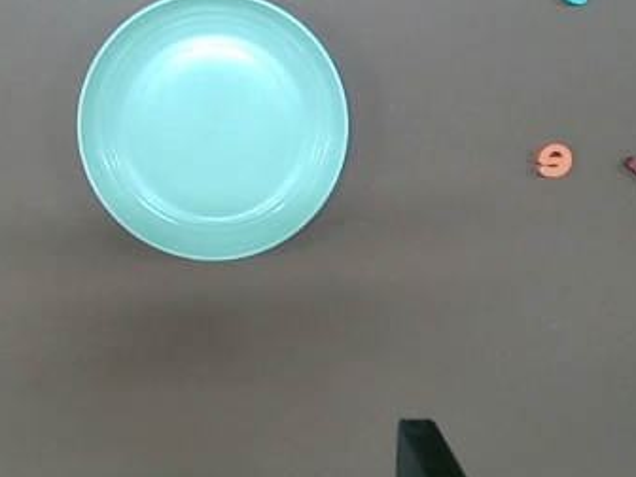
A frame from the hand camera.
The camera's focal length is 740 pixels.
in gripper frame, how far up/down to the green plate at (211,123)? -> 2 in up.
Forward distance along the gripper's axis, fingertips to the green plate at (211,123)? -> 16 in.
